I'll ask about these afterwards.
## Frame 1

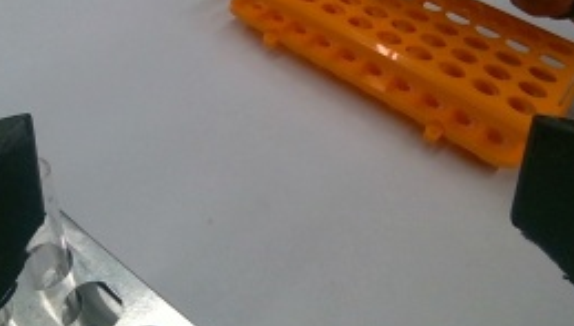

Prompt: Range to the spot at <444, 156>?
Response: The distance from the camera to the spot at <444, 156> is 33.3 cm.

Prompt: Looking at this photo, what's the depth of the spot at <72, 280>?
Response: The spot at <72, 280> is at a depth of 15.3 cm.

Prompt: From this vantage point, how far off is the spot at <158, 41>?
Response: The camera is separated from the spot at <158, 41> by 36.1 cm.

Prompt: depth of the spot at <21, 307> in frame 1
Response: By my estimate, the spot at <21, 307> in frame 1 is 14.4 cm from the camera.

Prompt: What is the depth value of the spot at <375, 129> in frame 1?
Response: The depth of the spot at <375, 129> in frame 1 is 33.8 cm.

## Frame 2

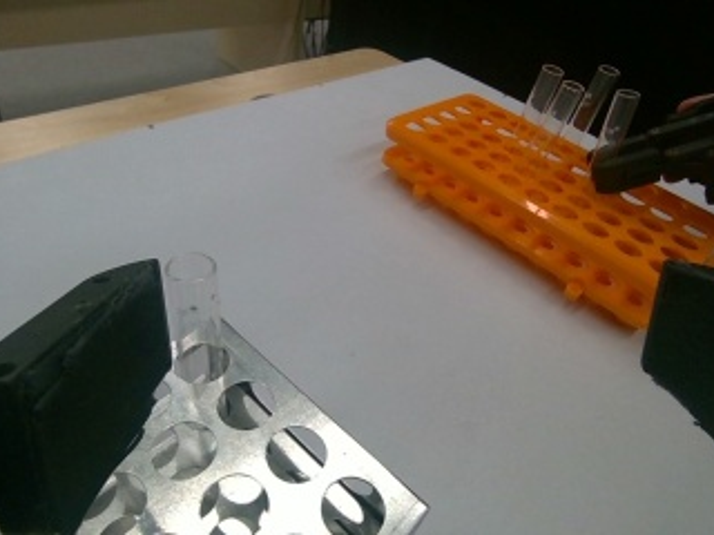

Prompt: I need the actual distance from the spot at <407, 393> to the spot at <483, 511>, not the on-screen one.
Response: A straight line from the spot at <407, 393> to the spot at <483, 511> would be 6.7 cm long.

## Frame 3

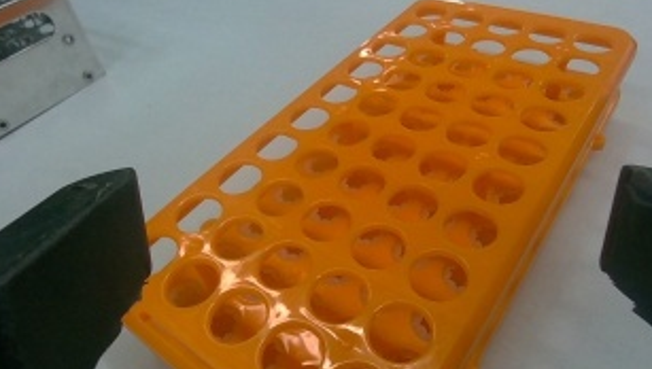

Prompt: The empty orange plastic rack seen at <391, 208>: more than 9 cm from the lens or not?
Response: Yes.

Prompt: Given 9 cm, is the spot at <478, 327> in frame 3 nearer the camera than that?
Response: No.

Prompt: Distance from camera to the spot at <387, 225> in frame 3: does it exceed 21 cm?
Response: No.

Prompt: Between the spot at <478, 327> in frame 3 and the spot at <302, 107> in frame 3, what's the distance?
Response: As the crow flies, the spot at <478, 327> in frame 3 to the spot at <302, 107> in frame 3 is 12.8 cm.

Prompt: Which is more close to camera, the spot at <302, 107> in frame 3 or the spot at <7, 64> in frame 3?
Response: Of the spot at <302, 107> in frame 3 and the spot at <7, 64> in frame 3, the lower depth value goes to the spot at <302, 107> in frame 3.

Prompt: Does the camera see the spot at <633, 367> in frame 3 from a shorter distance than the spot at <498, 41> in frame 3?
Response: Yes.

